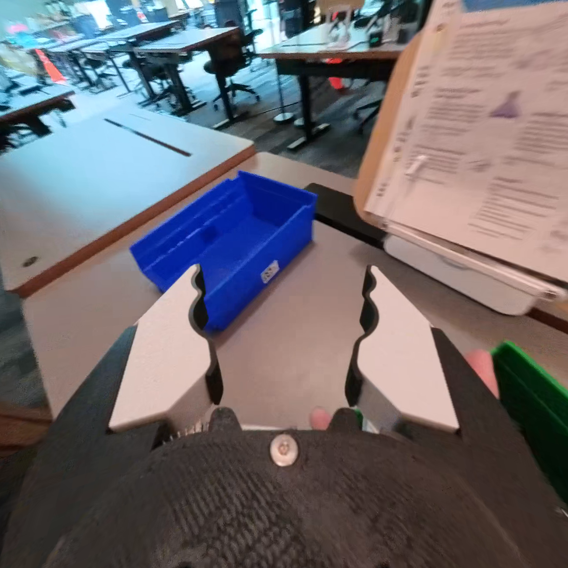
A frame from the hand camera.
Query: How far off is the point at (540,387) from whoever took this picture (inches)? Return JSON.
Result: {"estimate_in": 8.5}
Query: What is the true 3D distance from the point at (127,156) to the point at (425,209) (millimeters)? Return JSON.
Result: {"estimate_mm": 1025}
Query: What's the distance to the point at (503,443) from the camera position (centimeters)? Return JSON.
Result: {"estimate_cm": 5.4}
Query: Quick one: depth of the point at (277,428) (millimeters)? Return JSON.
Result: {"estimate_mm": 310}
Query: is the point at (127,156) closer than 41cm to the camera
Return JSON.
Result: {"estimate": false}
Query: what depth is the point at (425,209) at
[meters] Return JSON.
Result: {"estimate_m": 0.315}
